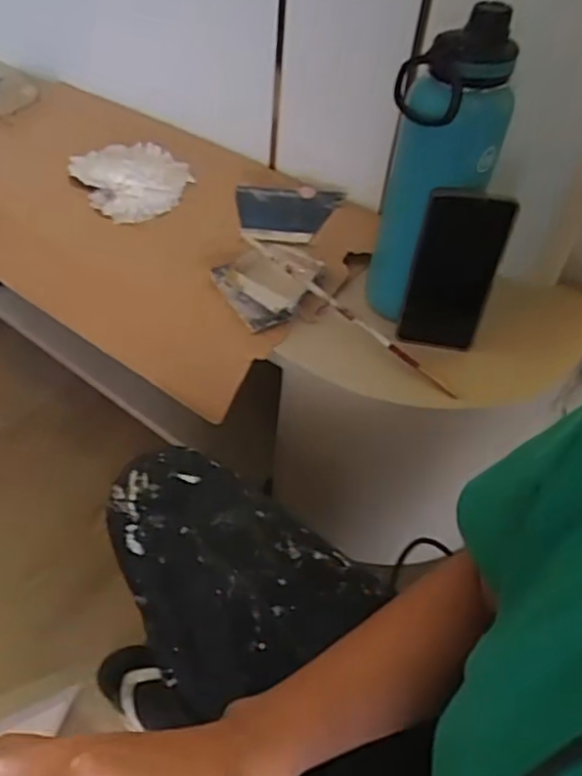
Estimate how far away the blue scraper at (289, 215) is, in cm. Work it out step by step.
Endpoints: (234, 195), (343, 199)
Physical span ≈ 13.9 cm
Span in pixels = √((343 − 234)² + (199 − 195)²) = 109 px
Focal length ≈ 660 px
Depth = focal length × physical span / span in pixels = 660 × 13.9 / 109 = 84.2 cm
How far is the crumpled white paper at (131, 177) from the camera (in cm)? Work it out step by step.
Endpoints: (70, 176), (192, 176)
Physical span ≈ 16.2 cm
Span in pixels = 192 − 70 = 122 px
Depth = focal length × physical span / span in pixels = 660 × 16.2 / 122 = 87.6 cm
